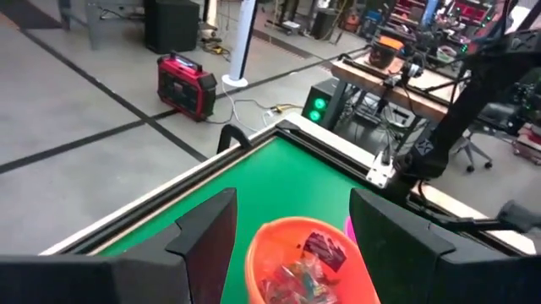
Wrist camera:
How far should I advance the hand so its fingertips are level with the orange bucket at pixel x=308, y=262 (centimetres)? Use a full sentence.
Measured along the approach axis, the fingertips are short of the orange bucket at pixel x=308, y=262 by 21.9 cm.

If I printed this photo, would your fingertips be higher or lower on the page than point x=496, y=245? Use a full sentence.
The fingertips are higher in the photo.

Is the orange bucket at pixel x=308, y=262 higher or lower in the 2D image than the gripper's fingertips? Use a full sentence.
The orange bucket at pixel x=308, y=262 is lower in the 2D image.

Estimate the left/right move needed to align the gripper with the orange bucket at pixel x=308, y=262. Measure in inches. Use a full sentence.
The lateral offset of the orange bucket at pixel x=308, y=262 from the gripper fingertips is 1.6 in right.

